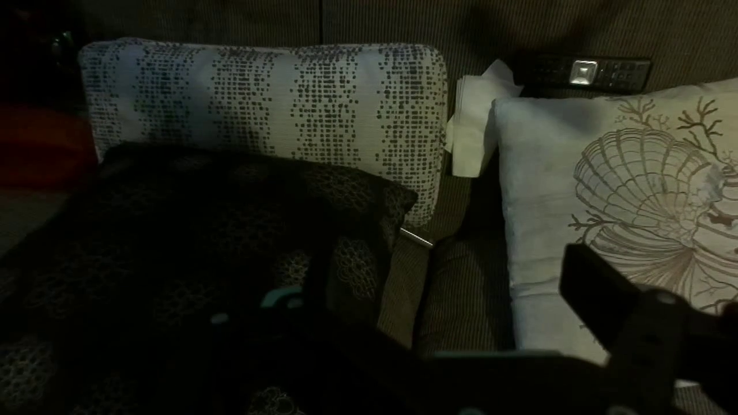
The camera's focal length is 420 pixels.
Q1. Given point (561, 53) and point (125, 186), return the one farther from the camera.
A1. Point (561, 53) is farther.

